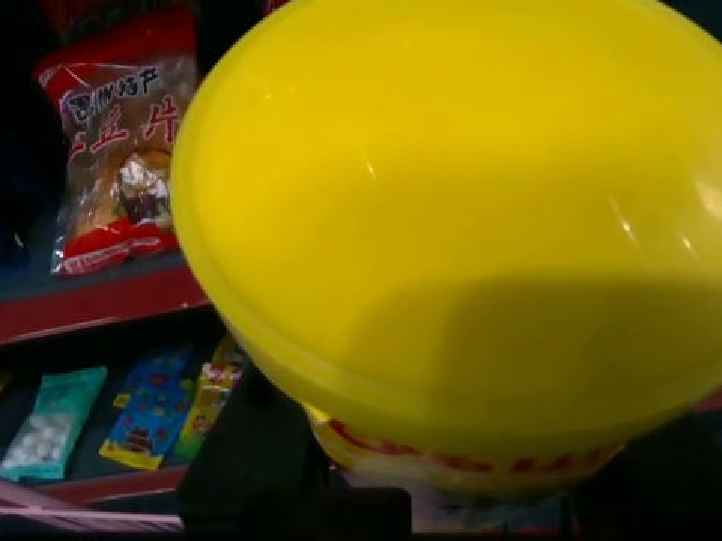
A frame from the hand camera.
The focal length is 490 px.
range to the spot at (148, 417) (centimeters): 88.6
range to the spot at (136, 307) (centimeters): 50.2
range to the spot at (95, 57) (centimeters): 55.2
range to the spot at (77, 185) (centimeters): 52.6
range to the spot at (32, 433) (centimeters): 100.4
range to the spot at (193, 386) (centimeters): 90.4
